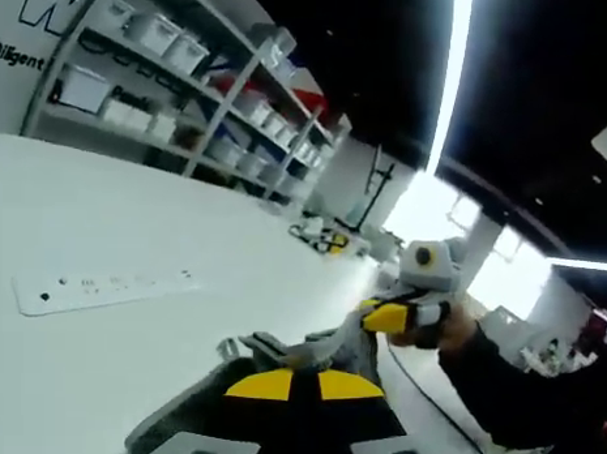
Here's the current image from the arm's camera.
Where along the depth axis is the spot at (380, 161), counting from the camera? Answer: 618.1 cm
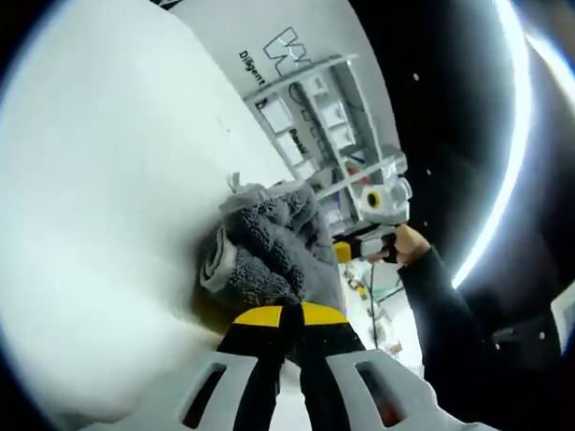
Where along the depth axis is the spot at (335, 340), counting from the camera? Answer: 6.7 cm
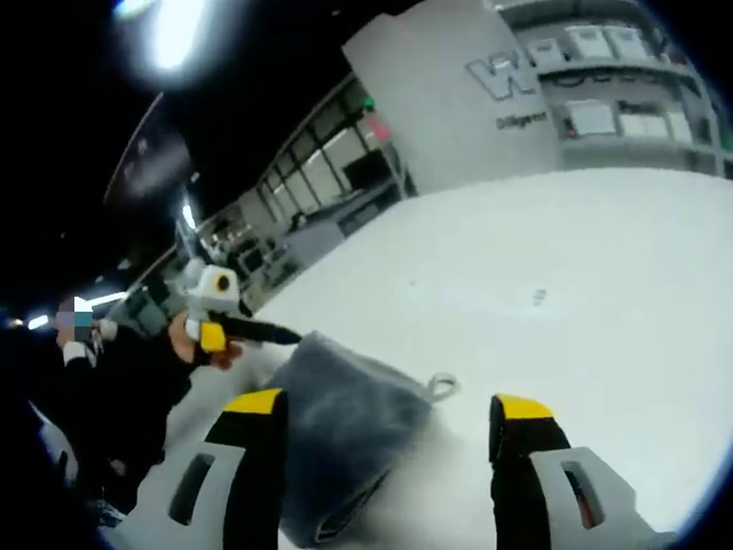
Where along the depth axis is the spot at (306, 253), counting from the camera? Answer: 265.3 cm
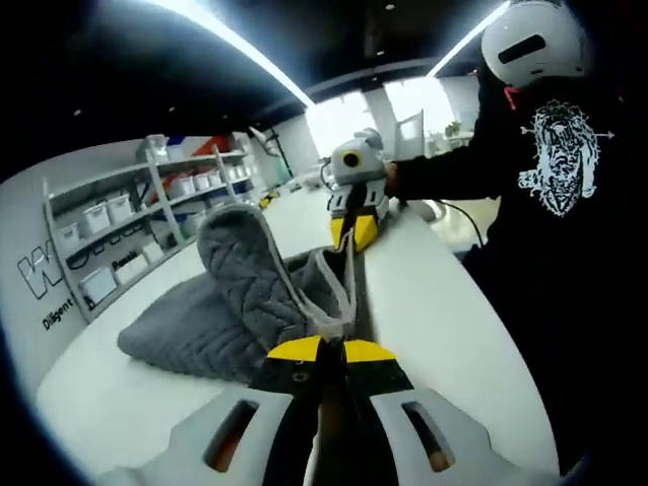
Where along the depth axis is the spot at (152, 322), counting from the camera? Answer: 19.5 cm
